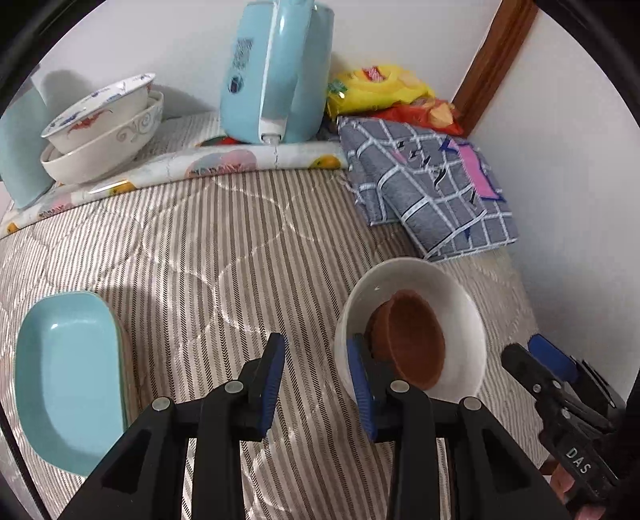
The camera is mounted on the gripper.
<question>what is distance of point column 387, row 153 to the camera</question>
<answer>Roughly 225 millimetres</answer>
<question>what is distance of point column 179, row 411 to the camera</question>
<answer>Roughly 65 millimetres</answer>
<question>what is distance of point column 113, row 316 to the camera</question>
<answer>Roughly 127 millimetres</answer>
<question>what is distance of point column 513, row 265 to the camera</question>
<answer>Roughly 308 millimetres</answer>
